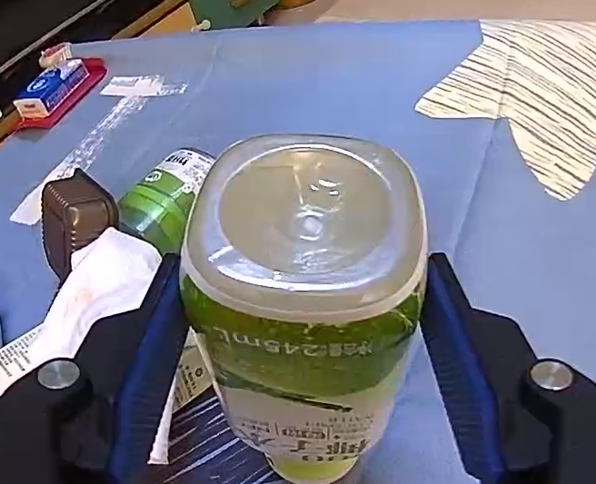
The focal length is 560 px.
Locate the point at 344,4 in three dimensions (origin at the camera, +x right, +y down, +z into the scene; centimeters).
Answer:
(16.1, -80.2, 177.8)

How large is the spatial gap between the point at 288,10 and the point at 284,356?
2.40m

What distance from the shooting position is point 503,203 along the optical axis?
30.8cm

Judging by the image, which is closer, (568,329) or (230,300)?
(230,300)

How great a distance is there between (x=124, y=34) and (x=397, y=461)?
1.74 metres

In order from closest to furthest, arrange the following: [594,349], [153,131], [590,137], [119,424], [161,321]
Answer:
[119,424] < [161,321] < [594,349] < [590,137] < [153,131]

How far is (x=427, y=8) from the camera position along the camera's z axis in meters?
1.61

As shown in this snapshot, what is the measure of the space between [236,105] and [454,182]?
0.681 ft

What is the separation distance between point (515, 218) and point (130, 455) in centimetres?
26.7

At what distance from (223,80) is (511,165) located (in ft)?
0.91

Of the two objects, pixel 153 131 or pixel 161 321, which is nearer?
pixel 161 321

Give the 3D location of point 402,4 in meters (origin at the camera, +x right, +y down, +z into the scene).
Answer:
(0.343, -0.766, 1.681)

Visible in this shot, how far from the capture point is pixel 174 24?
181.9 centimetres

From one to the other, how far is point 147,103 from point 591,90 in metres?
0.38

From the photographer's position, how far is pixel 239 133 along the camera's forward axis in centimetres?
42.6

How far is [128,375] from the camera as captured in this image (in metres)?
0.09

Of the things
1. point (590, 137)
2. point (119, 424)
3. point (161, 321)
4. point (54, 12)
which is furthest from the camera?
point (54, 12)

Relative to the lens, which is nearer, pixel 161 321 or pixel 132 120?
pixel 161 321

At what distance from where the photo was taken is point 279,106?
17.23 inches

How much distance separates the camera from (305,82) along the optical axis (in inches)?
17.63

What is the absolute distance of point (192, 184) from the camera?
1.067 ft

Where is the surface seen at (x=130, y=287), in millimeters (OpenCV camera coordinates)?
(-81, 24, 264)

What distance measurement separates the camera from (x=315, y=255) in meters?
0.10
